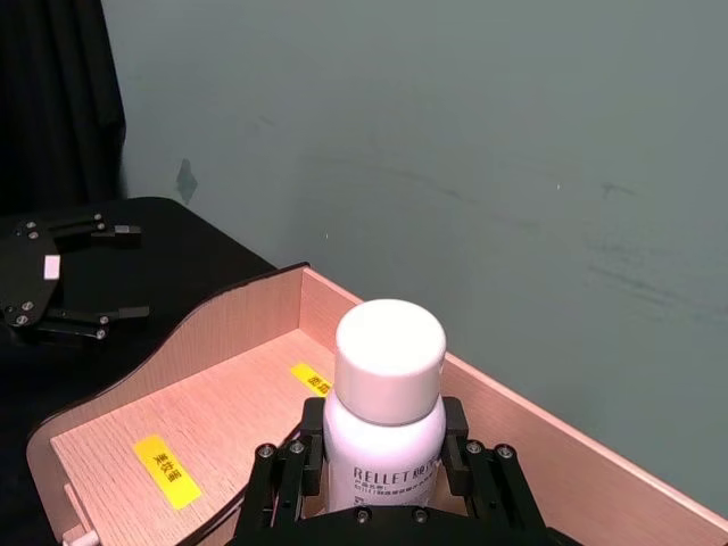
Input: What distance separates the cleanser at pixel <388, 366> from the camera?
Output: 12.3 centimeters
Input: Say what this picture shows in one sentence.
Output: A black robotic gripper holds a white bottle labelled RELLET in front of a light wooden organizer with yellow labels, against a grey-green wall.
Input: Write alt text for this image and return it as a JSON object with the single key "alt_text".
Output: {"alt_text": "Black gripper holding a white capped bottle beside a light wooden organizer with yellow labels, with a grey-green wall behind."}
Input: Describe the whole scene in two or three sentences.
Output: A black gripper in the foreground grasps a white bottle with a rounded white cap and dark printing. Behind it is a pinkish, wood-grained open organizer with curved sides and yellow labels, set beside a plain, scuffed grey-green wall. On the left, another black gripper-like device with a small pale square on it rests on a black surface near a dark curtain.
